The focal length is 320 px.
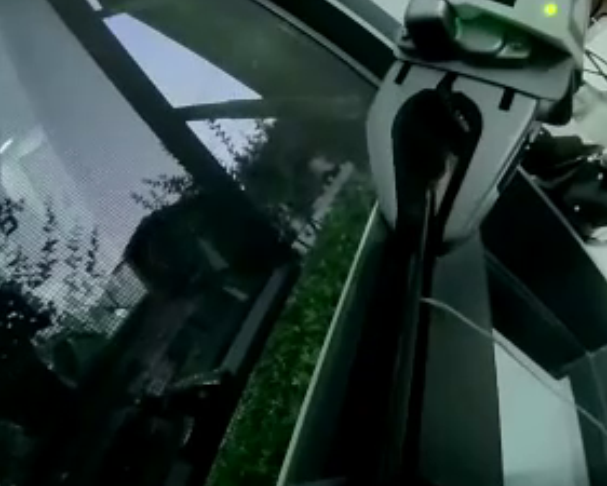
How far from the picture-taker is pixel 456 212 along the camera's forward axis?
173 mm

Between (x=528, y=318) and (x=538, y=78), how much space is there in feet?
1.899

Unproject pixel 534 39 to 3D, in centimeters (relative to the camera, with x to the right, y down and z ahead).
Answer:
(11.6, -11.8, 14.0)

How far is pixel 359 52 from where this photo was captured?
421 millimetres

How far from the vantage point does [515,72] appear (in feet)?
0.494

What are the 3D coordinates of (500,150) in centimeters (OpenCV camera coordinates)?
(10.4, -5.5, 15.8)

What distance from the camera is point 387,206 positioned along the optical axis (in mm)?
198

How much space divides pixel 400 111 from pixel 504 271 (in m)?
0.457

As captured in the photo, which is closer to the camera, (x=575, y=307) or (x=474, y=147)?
(x=474, y=147)

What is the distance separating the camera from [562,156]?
0.771m

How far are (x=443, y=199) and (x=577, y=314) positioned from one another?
0.583 meters

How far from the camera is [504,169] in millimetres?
158

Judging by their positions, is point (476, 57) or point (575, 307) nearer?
point (476, 57)

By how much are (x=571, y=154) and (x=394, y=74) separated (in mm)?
917

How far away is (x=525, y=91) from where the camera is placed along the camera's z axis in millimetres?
148

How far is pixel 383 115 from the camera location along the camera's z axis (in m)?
0.205

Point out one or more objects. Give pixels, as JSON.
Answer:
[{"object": "bar", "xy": [430, 297]}]
